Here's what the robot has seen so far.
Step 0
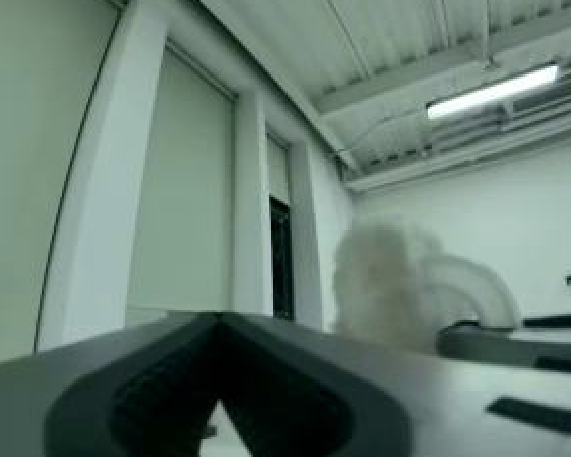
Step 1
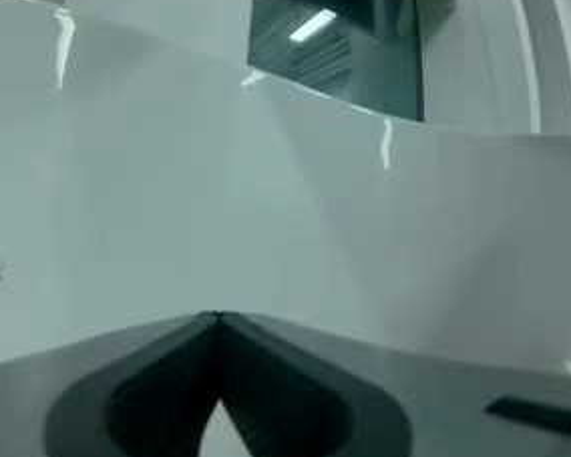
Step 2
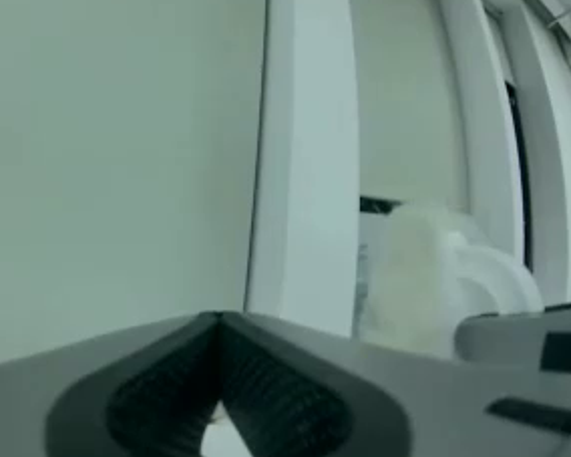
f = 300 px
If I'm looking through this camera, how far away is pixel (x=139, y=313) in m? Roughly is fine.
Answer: Its depth is about 0.6 meters.
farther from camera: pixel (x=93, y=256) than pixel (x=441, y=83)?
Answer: no
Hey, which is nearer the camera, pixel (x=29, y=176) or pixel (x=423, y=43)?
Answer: pixel (x=29, y=176)
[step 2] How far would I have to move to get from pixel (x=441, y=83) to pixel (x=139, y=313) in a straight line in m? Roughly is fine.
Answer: roughly 1.3 meters
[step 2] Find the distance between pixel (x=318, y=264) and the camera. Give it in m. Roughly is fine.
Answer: Estimated at 0.7 meters.
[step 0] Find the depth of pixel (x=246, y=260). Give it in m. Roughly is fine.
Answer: I'd say 1.8 meters.
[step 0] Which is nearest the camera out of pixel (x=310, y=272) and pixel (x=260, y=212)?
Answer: The closer one is pixel (x=260, y=212).
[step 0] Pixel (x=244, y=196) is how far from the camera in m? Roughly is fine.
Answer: It's 1.8 meters away.
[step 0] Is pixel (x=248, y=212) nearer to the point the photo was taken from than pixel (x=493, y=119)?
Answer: yes
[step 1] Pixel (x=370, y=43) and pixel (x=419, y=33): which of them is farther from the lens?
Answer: The more distant is pixel (x=370, y=43).
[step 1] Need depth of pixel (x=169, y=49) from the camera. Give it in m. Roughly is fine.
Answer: Depth: 0.2 meters.
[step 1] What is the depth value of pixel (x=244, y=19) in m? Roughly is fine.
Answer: Estimated at 0.3 meters.
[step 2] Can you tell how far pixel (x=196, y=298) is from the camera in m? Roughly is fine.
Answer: Estimated at 0.7 meters.
